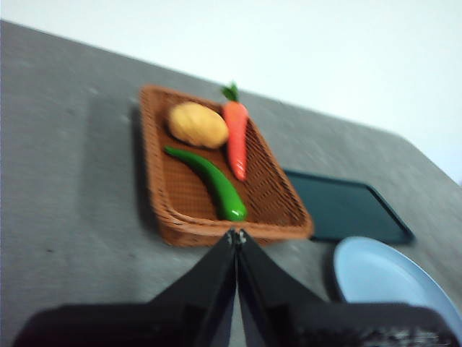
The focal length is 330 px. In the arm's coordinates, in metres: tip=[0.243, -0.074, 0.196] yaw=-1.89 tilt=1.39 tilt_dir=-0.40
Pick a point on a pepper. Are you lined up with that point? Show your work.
Pepper: pixel (210, 181)
Going straight down, the gripper lands: below the picture
Gap right in the picture ≈ 0.027 m
Gap up in the picture ≈ 0.257 m
Picture right, in the arm's axes = (cos(yaw), sin(yaw)) = (cos(-1.89), sin(-1.89)) = (-0.314, -0.949)
Picture up, in the arm's axes = (-sin(yaw), cos(yaw)) = (0.949, -0.314)
Move = gap right * picture right + gap up * picture up = 0.027 * (-0.314, -0.949) + 0.257 * (0.949, -0.314) = (0.235, -0.106) m
Target = tip + move = (0.243, -0.074) + (0.235, -0.106) = (0.478, -0.180) m
Distance to move = sqrt(0.235^2 + (-0.106)^2) = 0.258 m
Lined up (within 0.02 m)? 0.258 >= 0.02, so no
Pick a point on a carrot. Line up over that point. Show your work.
Carrot: pixel (236, 138)
Going straight down, the gripper lands: below the picture
Gap right in the picture ≈ 0.053 m
Gap up in the picture ≈ 0.362 m
Picture right, in the arm's axes = (cos(yaw), sin(yaw)) = (cos(-1.89), sin(-1.89)) = (-0.314, -0.949)
Picture up, in the arm's axes = (-sin(yaw), cos(yaw)) = (0.949, -0.314)
Move = gap right * picture right + gap up * picture up = 0.053 * (-0.314, -0.949) + 0.362 * (0.949, -0.314) = (0.327, -0.164) m
Target = tip + move = (0.243, -0.074) + (0.327, -0.164) = (0.570, -0.238) m
Distance to move = sqrt(0.327^2 + (-0.164)^2) = 0.366 m
Lined up before the move (within 0.02 m)? 0.366 >= 0.02, so no
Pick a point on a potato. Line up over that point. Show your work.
Potato: pixel (196, 125)
Going straight down, the gripper lands: below the picture
Gap right in the picture ≈ -0.012 m
Gap up in the picture ≈ 0.345 m
Picture right, in the arm's axes = (cos(yaw), sin(yaw)) = (cos(-1.89), sin(-1.89)) = (-0.314, -0.949)
Picture up, in the arm's axes = (-sin(yaw), cos(yaw)) = (0.949, -0.314)
Move = gap right * picture right + gap up * picture up = -0.012 * (-0.314, -0.949) + 0.345 * (0.949, -0.314) = (0.331, -0.097) m
Target = tip + move = (0.243, -0.074) + (0.331, -0.097) = (0.574, -0.171) m
Distance to move = sqrt(0.331^2 + (-0.097)^2) = 0.345 m
Lined up before the move (within 0.02 m)? 0.345 >= 0.02, so no
